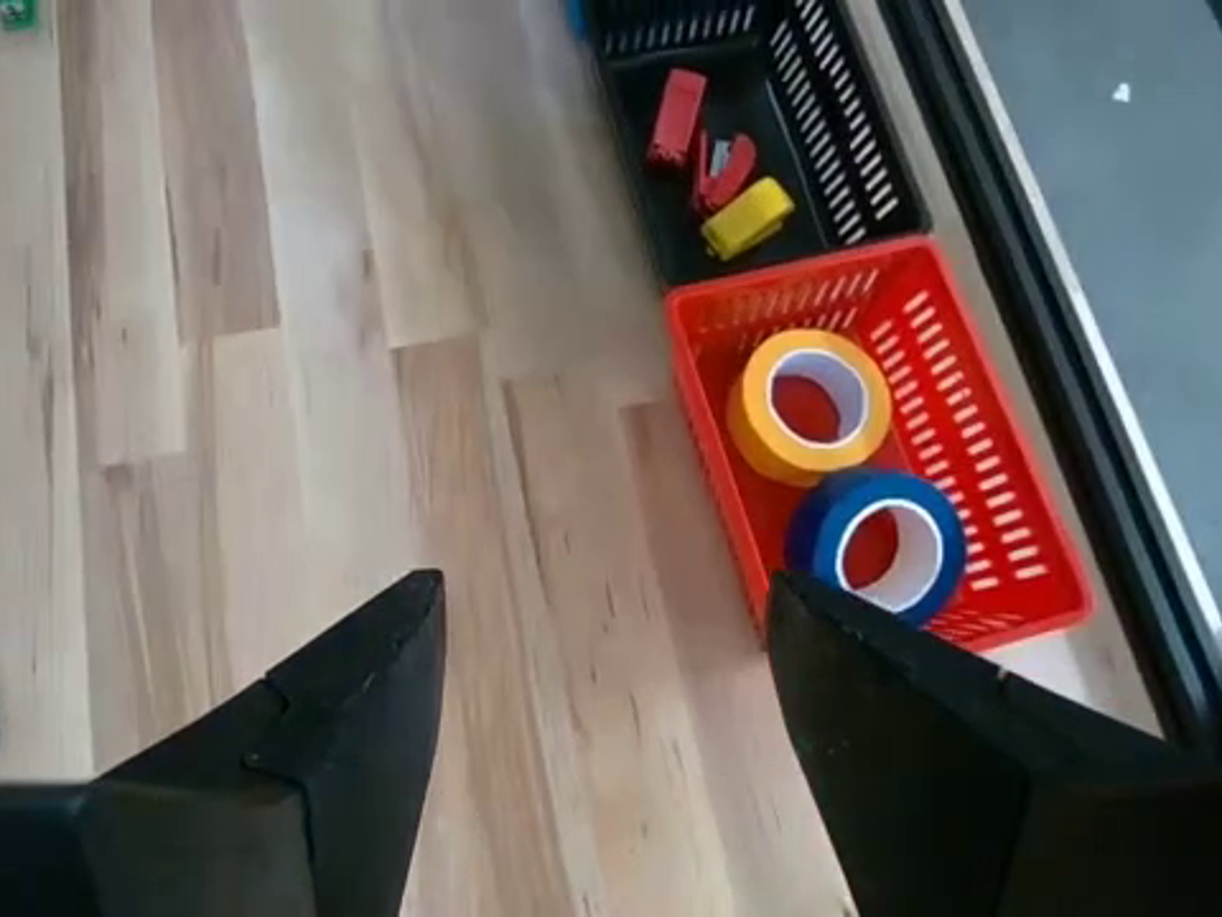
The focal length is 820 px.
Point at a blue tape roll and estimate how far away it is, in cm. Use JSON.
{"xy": [866, 492], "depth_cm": 30.0}
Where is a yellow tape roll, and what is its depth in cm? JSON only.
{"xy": [815, 355], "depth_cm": 33.7}
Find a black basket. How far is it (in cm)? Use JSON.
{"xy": [793, 92], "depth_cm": 38.8}
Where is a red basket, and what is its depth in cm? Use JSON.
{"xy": [871, 294], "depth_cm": 34.2}
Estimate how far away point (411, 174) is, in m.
0.38
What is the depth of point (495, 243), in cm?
37.5
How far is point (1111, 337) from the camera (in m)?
1.33
